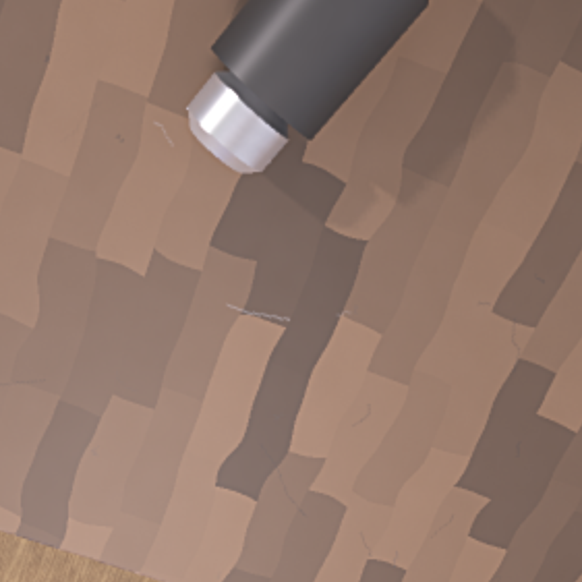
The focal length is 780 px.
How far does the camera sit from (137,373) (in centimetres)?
18.7

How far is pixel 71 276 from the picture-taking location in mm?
180

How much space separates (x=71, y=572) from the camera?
124.3 centimetres

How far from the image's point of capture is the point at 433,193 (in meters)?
0.174

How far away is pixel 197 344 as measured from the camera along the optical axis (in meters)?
0.185

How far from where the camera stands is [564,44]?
0.543 ft

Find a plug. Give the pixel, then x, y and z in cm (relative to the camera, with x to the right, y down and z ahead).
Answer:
[313,27], at (0.4, -4.5, 14.1)

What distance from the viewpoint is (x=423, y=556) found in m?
0.200
